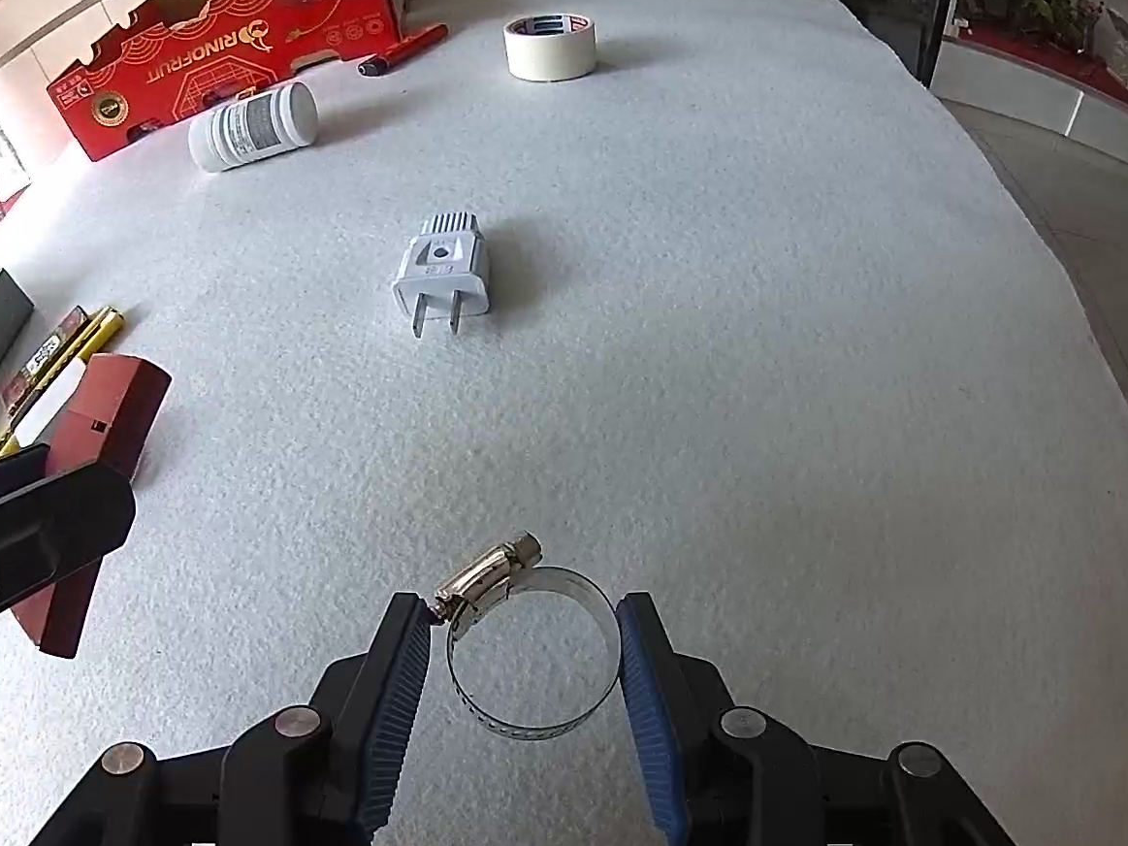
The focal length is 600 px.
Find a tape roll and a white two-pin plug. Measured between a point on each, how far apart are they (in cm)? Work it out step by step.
Tape roll: at (545, 48), depth ≈ 27.5 cm
White two-pin plug: at (443, 276), depth ≈ 19.5 cm
Gap across the image ≈ 16.9 cm
Depth gap = 27.5 − 19.5 = 8.0 cm
Distance = √(gap across the image² + depth gap²) = √(16.9² + 8.0²) = 18.7 cm
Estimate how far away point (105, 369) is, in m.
0.111
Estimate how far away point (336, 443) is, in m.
0.189
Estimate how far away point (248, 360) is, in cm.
21.4
